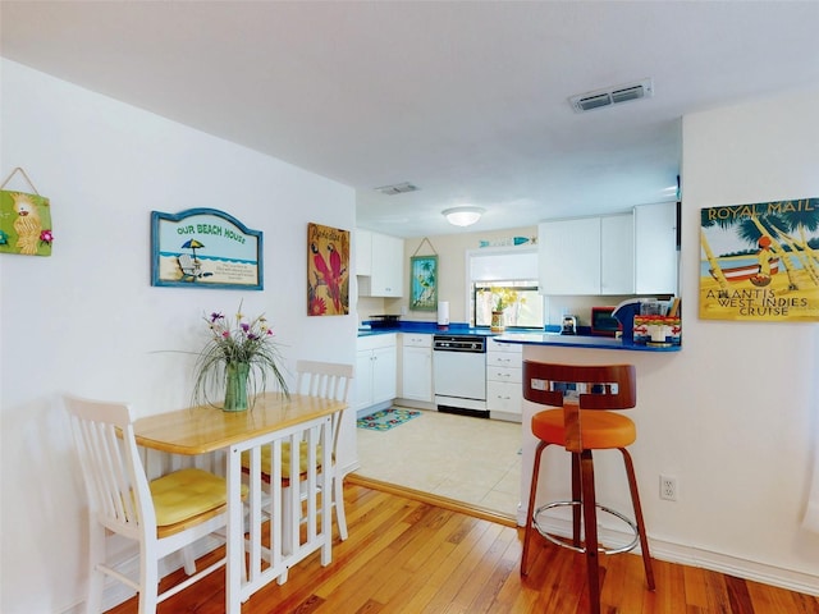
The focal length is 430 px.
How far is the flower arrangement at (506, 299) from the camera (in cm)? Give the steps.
Opposite edges: (493, 299), (518, 299)
Physical size ~ 29.6 cm
Size in the image = 518 - 493 = 25 px
Distance from the camera = focal length * physical size / size in the image = 430 * 29.6 / 25 = 509.1 cm
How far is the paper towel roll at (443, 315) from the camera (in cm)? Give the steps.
Opposite edges: (443, 301), (443, 326)
Physical size ~ 32.0 cm
Size in the image = 326 - 301 = 25 px
Distance from the camera = focal length * physical size / size in the image = 430 * 32.0 / 25 = 550.4 cm
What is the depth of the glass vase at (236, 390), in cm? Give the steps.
Opposite edges: (238, 362), (235, 411)
Physical size ~ 24.4 cm
Size in the image = sqrt((238 - 235)**2 + (411 - 362)**2) = 49 px
Distance from the camera = focal length * physical size / size in the image = 430 * 24.4 / 49 = 214.1 cm
